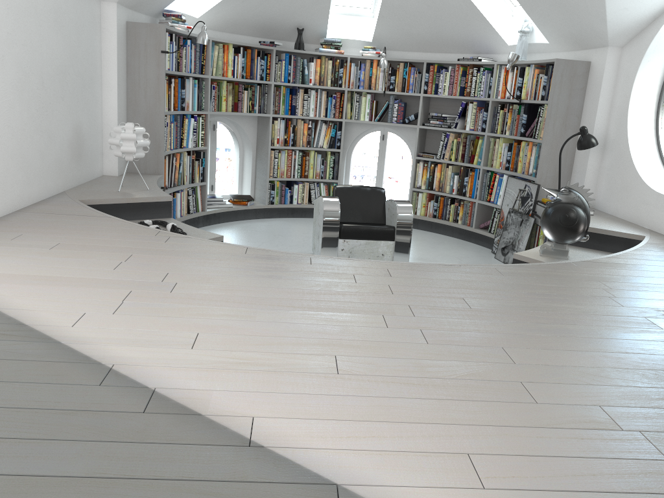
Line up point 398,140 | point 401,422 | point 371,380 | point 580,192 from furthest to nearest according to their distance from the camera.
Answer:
point 398,140 > point 580,192 > point 371,380 > point 401,422

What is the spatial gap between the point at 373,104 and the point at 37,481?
6435 mm

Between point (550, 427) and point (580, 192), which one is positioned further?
point (580, 192)

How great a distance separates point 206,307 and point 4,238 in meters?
1.42

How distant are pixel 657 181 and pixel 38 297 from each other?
15.2ft

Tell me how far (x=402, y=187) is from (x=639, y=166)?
27693mm

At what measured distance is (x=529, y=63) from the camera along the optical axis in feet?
19.3

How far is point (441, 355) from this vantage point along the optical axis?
6.48ft

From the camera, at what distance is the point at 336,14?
23.3 ft

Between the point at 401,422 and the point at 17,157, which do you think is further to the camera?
the point at 17,157

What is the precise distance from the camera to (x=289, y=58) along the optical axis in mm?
6903

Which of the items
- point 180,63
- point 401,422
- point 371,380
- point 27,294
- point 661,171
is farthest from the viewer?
point 180,63

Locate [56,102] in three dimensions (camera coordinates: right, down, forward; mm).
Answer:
(-1953, -917, 4068)

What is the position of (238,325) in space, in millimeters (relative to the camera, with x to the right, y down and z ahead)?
(-339, 342, 2091)

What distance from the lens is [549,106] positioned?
5.54 m

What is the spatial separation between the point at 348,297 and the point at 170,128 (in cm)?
379

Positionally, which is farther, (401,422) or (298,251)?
(298,251)

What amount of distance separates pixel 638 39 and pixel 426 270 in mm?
3454

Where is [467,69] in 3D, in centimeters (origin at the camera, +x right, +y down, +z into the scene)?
(157, -187, 662)

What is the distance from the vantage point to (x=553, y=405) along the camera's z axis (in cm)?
169

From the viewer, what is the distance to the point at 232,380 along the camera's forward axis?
1.69 meters

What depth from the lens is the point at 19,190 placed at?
3607 millimetres

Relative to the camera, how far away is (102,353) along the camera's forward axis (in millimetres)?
1800
